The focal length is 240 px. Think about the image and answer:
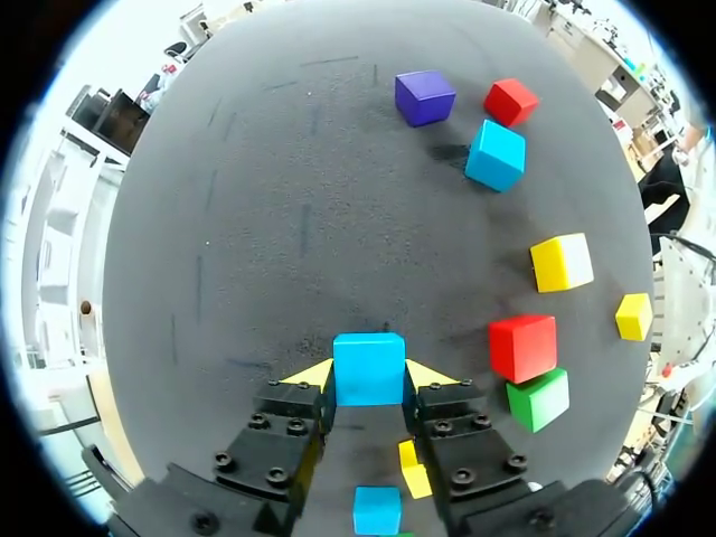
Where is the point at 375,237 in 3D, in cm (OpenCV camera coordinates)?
(0.4, -2.1, 13.8)

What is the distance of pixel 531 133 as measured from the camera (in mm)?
140

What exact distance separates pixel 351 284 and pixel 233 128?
0.18m

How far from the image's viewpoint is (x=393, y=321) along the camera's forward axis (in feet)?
0.43

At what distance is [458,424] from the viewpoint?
61 mm

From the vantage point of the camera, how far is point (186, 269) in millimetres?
144

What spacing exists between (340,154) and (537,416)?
0.21 meters

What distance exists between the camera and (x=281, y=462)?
4.6 centimetres

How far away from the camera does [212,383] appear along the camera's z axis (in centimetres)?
13.4

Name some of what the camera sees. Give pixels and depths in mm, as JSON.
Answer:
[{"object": "blue cube", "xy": [370, 368], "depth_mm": 96}]

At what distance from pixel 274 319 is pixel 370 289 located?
0.205ft

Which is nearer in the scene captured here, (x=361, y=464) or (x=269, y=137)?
(x=361, y=464)

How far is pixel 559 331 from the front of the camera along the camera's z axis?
0.12 meters

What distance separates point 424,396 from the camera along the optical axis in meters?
0.07

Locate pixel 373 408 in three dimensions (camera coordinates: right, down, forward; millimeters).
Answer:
(3, 82, 127)

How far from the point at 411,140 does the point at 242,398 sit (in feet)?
0.71

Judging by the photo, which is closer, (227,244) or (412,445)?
(412,445)
